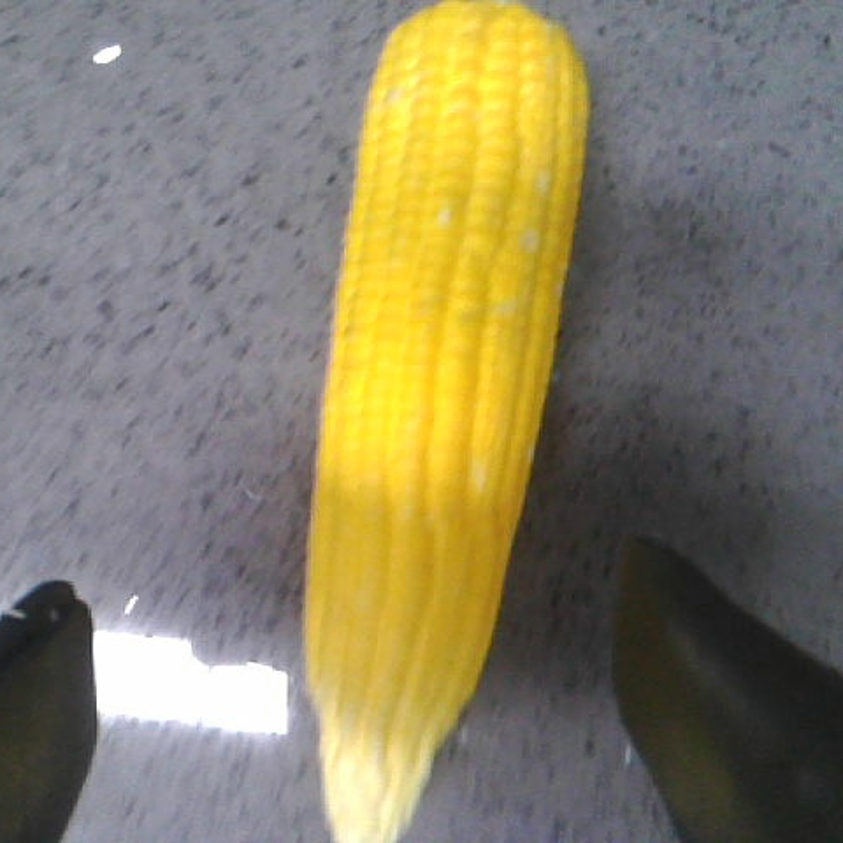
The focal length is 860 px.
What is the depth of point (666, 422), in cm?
22.1
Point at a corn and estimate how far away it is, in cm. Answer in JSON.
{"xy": [461, 227], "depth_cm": 17.8}
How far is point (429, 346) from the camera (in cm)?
17.7
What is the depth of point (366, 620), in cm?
17.7
